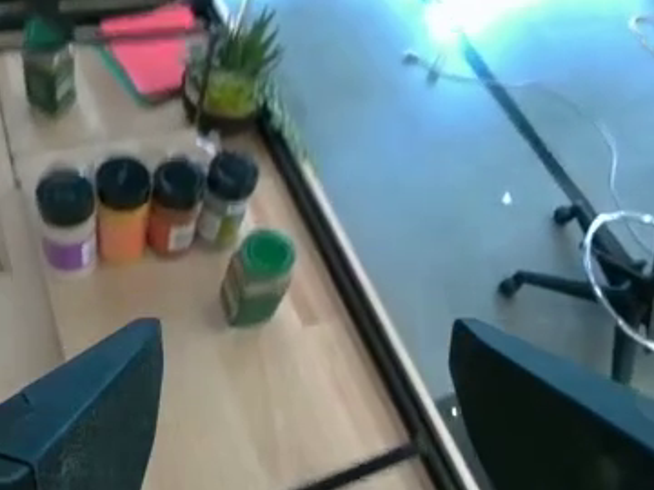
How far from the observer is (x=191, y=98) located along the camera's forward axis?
2.186 ft

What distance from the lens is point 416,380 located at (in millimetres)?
627

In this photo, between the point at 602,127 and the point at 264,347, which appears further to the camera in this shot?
the point at 602,127

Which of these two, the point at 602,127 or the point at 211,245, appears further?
the point at 602,127

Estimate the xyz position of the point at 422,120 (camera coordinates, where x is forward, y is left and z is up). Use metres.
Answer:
(2.076, -0.318, 0.428)

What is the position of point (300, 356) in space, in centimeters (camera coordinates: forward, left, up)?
(59.8, 2.9, -11.3)

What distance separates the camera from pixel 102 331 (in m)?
0.50

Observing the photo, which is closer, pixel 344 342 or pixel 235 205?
pixel 235 205

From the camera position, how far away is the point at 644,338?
1.63 metres

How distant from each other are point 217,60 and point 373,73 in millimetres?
1559

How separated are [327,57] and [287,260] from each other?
1788mm

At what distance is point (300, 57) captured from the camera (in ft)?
6.81

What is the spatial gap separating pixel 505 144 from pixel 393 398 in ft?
5.60

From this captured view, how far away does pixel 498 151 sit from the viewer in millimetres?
2112

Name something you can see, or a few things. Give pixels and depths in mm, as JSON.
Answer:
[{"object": "small green plant", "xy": [235, 66], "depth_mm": 670}]

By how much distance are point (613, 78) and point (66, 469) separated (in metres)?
2.88

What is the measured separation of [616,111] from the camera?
2.46 m

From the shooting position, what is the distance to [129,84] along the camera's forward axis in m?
0.70
